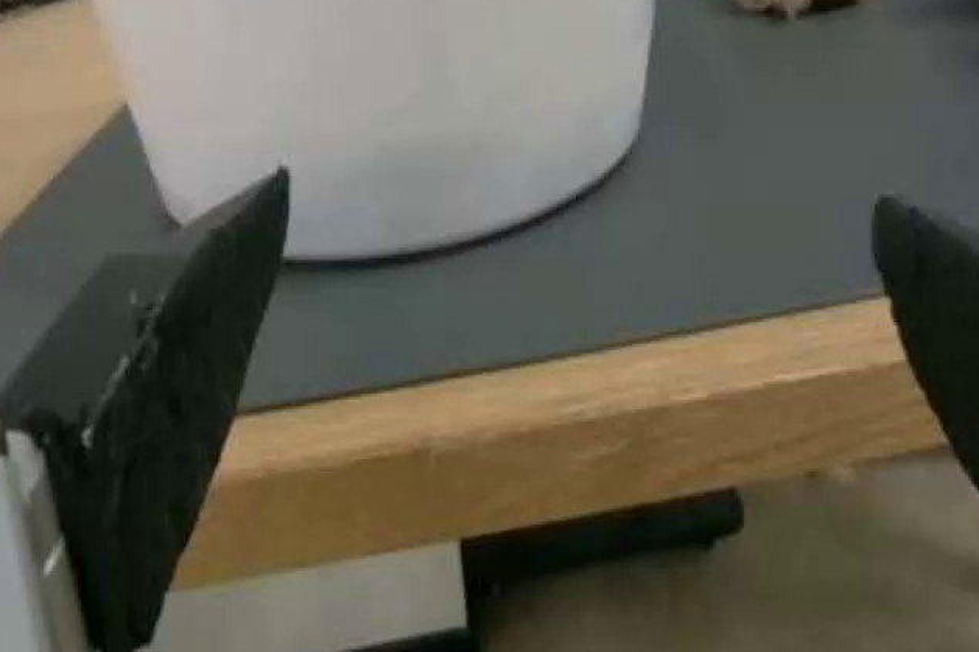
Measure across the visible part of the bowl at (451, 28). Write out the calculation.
Real span: about 17.2 cm
Edges: (120, 73), (654, 2)
Span in the image = sqrt((654 - 120)^2 + (73 - 2)^2) = 539 px
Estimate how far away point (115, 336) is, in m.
0.087
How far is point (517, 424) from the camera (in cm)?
18.7
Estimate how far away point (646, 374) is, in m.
0.193
